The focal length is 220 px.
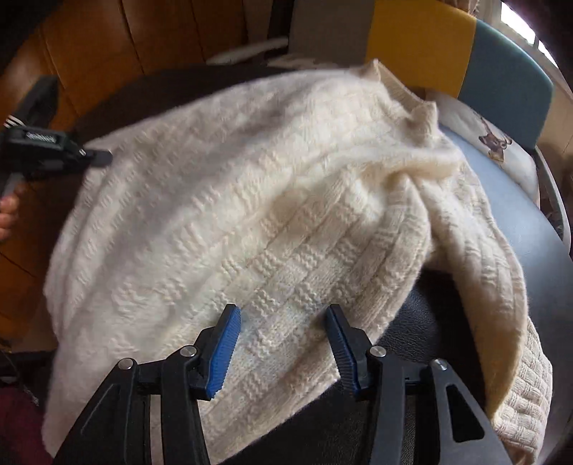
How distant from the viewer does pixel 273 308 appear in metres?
0.12

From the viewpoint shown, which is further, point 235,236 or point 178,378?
point 235,236

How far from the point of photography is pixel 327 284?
12.5cm

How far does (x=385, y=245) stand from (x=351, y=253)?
0.02 m

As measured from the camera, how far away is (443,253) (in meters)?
0.13

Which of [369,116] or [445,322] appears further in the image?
[369,116]

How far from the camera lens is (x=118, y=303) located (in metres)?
0.12

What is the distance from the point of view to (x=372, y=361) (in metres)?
0.07

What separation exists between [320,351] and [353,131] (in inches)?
7.19

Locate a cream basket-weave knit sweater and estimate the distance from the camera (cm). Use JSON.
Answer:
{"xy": [250, 215], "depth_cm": 14.0}

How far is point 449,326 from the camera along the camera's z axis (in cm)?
12.0

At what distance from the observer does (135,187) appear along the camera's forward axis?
0.16 m

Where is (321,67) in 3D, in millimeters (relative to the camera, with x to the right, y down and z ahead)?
(126, -594, 529)

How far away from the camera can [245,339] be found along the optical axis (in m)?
0.12

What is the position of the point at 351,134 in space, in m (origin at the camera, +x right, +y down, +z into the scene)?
(0.062, -0.104, 0.173)

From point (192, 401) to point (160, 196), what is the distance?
0.15m

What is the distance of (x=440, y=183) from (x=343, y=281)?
12.8 centimetres

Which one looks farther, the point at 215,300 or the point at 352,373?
the point at 215,300
